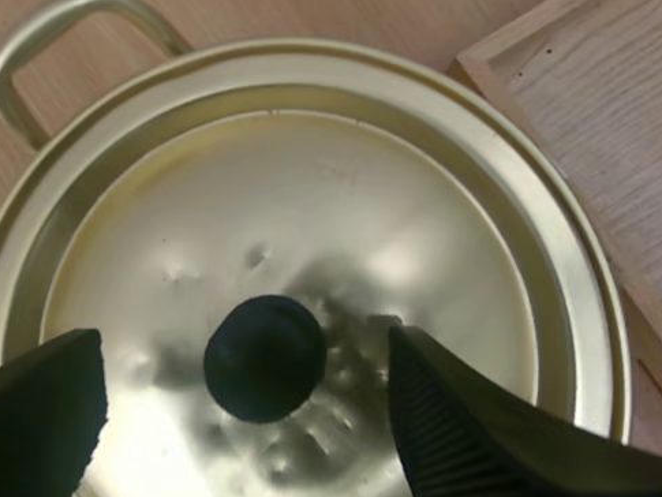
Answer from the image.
Based on this photo, what's the distance between the spot at pixel (264,388) and the black knob at (265,358)? Answer: 0.6 cm
From the camera's point of view, which is nearer: the spot at pixel (70,478) or the spot at pixel (561,445)? Answer: The spot at pixel (561,445)
What margin of depth does the spot at pixel (236,96) have over the black knob at (265,358)? Answer: 3.7 cm
camera distance: the spot at pixel (37,253) less than the spot at pixel (264,388)? Yes or no? Answer: No
